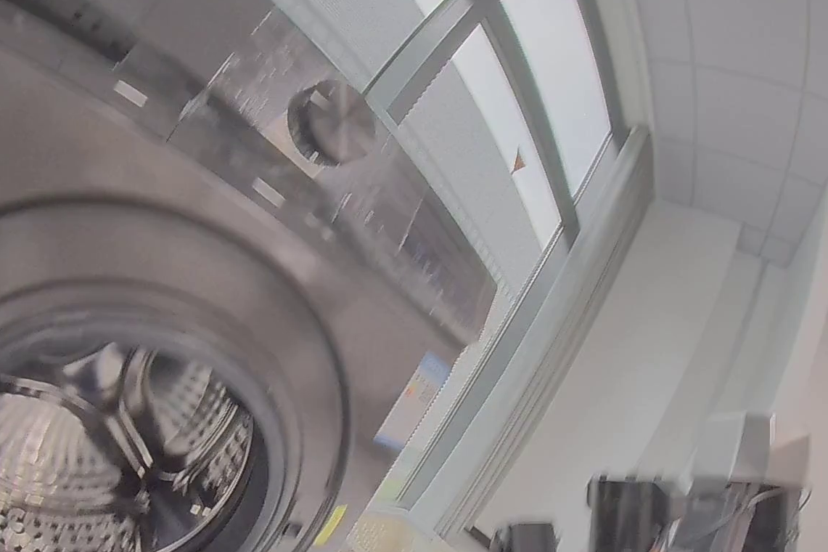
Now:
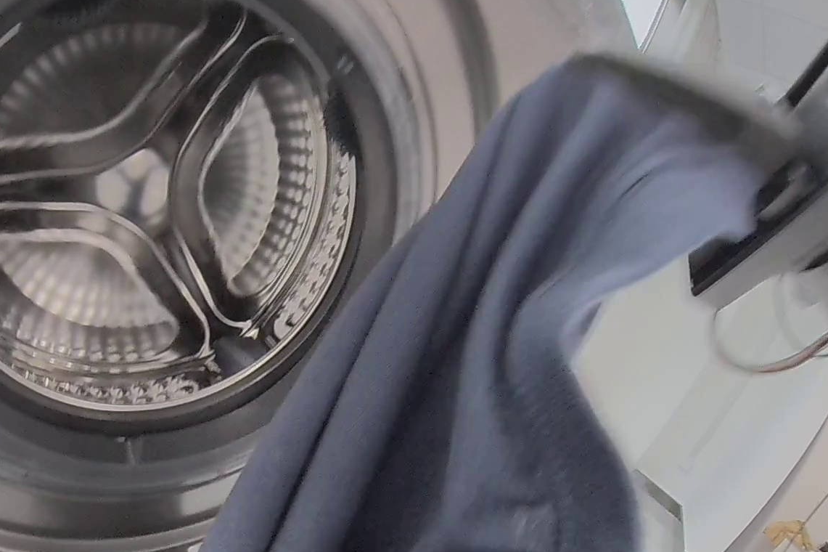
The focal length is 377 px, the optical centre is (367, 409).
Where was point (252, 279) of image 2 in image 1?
[182, 442]
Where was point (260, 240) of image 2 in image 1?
[190, 416]
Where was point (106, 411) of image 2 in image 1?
out of view
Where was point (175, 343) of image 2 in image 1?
[117, 488]
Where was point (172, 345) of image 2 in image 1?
[114, 489]
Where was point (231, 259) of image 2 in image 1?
[167, 424]
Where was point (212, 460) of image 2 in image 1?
out of view
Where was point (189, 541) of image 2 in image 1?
out of view
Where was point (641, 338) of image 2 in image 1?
[564, 451]
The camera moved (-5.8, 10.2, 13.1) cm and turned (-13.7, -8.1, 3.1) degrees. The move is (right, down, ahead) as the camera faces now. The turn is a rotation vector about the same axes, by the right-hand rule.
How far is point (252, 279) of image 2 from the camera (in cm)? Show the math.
In image 1: (182, 442)
Lens distortion: too large to triangulate
Depth ≈ 51.7 cm
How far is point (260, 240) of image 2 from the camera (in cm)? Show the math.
In image 1: (190, 416)
Lens distortion: too large to triangulate
Depth ≈ 48.6 cm
